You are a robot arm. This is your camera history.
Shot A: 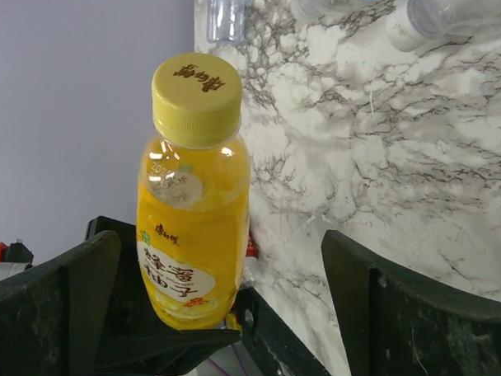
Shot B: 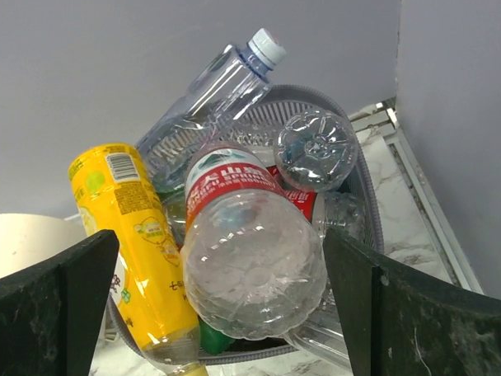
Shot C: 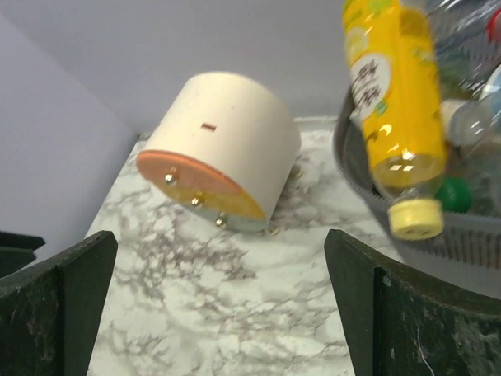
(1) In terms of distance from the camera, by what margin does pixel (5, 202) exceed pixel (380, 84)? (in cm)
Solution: 56.0 centimetres
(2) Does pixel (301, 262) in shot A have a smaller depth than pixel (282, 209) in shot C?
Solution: yes
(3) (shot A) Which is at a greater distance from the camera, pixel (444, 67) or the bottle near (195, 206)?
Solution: pixel (444, 67)
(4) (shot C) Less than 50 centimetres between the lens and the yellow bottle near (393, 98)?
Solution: yes
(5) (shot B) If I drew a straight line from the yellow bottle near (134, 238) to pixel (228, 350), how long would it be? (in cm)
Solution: 11.5 centimetres
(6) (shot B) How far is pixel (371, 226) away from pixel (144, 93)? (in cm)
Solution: 37.5 centimetres
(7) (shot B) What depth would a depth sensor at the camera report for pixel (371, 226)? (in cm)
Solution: 27.0 centimetres
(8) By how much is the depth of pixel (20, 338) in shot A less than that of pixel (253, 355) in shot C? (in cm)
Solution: 48.0 centimetres
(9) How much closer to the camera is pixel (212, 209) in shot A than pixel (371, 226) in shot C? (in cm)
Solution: 42.8 centimetres
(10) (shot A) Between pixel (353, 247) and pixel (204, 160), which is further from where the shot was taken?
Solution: pixel (204, 160)
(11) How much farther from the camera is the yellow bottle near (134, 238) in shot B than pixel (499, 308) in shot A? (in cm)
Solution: 19.8 centimetres
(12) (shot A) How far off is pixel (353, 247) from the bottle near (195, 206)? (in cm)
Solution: 6.7 centimetres
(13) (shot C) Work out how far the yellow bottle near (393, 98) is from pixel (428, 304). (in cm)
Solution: 19.9 centimetres
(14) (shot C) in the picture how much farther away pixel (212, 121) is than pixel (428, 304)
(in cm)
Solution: 44.8 centimetres
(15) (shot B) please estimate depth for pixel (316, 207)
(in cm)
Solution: 28.3 centimetres
